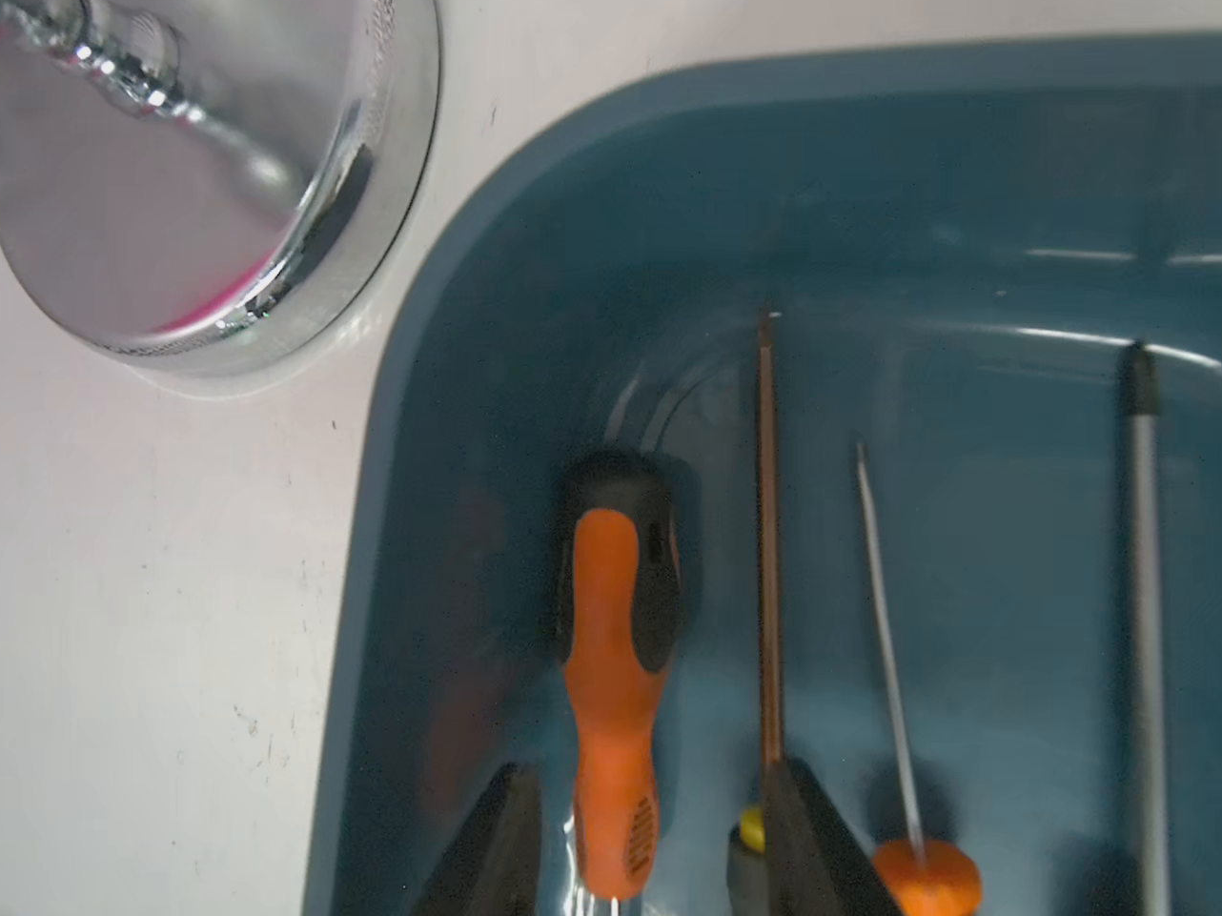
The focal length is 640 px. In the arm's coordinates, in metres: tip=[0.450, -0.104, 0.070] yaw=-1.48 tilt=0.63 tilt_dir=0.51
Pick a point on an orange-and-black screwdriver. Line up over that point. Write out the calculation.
Orange-and-black screwdriver: at (617, 642)
Where the gripper would land: (659, 699)
Gap right in the image ≈ -0.007 m
Gap up in the image ≈ 0.011 m
Image right, in the arm's axes = (cos(yaw), sin(yaw)) = (cos(-1.48), sin(-1.48)) = (0.091, -0.996)
Image up, in the arm's axes = (-sin(yaw), cos(yaw)) = (0.996, 0.091)
Move = gap right × image right + gap up × image up = -0.007 × (0.091, -0.996) + 0.011 × (0.996, 0.091) = (0.010, 0.008) m
Target = tip + move = (0.450, -0.104) + (0.010, 0.008) = (0.460, -0.096) m
Length of the move = √(0.010² + 0.008²) = 0.013 m
Lined up before the move (within 0.02 m)? 0.013 < 0.02, so yes
